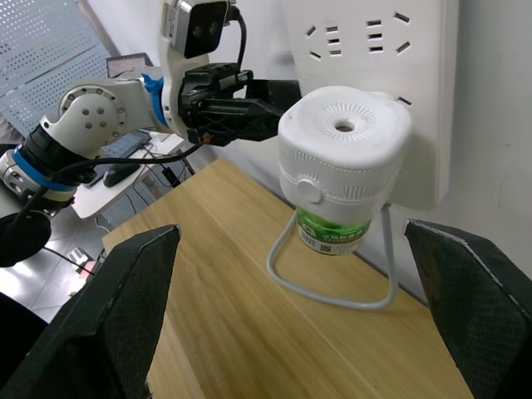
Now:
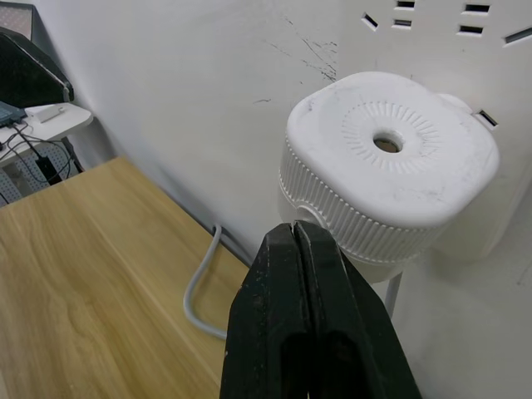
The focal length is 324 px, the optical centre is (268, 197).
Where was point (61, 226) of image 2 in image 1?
[185, 215]
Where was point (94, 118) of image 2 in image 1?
hidden
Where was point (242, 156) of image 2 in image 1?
hidden
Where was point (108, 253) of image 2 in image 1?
[218, 231]
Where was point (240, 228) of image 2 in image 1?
hidden
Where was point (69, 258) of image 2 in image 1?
[193, 237]
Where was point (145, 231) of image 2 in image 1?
[243, 212]
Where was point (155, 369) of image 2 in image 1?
[257, 305]
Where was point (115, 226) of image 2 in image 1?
[221, 211]
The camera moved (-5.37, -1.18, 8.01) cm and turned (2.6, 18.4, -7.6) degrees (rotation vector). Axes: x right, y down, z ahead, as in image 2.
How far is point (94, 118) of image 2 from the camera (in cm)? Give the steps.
Match in image 1: hidden, so can't triangulate
Depth by eye ~ 74.6 cm
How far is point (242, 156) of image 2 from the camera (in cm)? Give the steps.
Match in image 1: hidden, so can't triangulate
Depth by eye ~ 30.6 cm
